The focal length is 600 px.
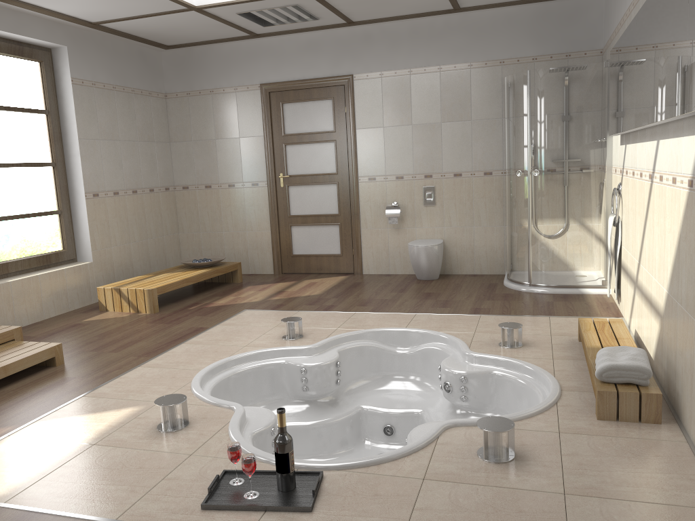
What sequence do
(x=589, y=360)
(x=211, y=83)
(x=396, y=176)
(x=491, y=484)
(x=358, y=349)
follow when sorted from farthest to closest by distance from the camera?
1. (x=211, y=83)
2. (x=396, y=176)
3. (x=358, y=349)
4. (x=589, y=360)
5. (x=491, y=484)

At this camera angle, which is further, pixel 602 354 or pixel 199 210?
pixel 199 210

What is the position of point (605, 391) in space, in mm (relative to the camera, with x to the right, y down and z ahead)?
(1139, 578, 2661)

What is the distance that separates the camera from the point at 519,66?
583cm

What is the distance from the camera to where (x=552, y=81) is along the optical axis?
16.3 feet

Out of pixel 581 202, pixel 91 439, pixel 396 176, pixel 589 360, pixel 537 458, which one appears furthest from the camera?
pixel 396 176

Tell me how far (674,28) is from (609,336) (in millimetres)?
1759

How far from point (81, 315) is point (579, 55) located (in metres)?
5.15

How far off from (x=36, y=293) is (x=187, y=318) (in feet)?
4.49

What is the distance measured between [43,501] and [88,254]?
13.0 feet

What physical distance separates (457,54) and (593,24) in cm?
127

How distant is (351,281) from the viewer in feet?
20.6

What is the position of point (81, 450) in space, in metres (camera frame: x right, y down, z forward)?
(-1.18, 0.84, 2.67)

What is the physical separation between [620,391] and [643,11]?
1877 mm

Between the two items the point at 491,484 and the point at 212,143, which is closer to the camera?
the point at 491,484

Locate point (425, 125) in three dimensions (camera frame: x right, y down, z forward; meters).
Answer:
(0.80, -1.39, 6.18)

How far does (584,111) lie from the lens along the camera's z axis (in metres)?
4.93

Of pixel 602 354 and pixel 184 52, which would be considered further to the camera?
pixel 184 52

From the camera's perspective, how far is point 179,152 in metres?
7.07

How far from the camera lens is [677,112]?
2290 millimetres

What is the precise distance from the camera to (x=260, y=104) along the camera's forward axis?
6.67 m

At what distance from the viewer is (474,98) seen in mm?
5998

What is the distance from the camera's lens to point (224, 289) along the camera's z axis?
244 inches
